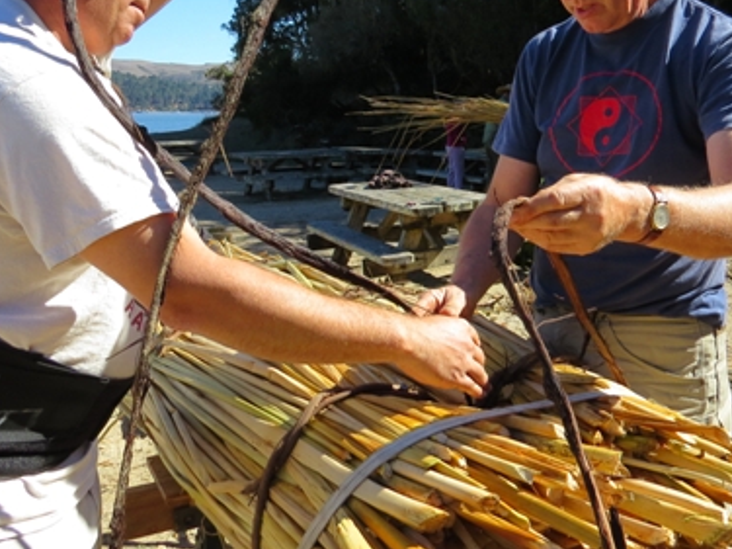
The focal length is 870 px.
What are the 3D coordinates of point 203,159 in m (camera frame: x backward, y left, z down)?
(-1.26, 0.23, -0.17)

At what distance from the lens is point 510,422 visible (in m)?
1.37

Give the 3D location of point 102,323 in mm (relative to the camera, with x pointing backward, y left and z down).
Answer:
(-1434, 415, 75)

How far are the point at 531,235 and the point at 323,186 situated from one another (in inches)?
543

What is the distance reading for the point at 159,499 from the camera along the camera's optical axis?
186cm

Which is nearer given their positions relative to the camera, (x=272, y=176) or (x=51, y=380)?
(x=51, y=380)

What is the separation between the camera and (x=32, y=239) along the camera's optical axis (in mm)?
1207

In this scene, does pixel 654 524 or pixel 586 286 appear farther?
pixel 586 286

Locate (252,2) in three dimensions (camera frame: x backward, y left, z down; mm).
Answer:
(-20315, 2652, -6392)

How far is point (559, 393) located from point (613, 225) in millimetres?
334

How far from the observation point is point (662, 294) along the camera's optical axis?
70.5 inches

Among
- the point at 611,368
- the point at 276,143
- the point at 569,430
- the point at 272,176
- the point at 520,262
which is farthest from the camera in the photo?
the point at 276,143

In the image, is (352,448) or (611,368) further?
(611,368)

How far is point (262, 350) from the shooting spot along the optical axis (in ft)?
4.10

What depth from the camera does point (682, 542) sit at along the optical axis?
1.22 metres

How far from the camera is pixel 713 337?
1832mm

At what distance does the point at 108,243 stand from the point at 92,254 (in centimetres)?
3

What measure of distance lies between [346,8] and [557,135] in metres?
16.3

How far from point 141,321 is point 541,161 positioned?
3.12 ft

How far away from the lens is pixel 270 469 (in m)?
1.39

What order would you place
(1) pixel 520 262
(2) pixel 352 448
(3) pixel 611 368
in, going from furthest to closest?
(1) pixel 520 262 > (3) pixel 611 368 > (2) pixel 352 448

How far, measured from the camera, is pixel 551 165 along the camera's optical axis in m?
1.92

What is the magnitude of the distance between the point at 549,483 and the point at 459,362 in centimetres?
27
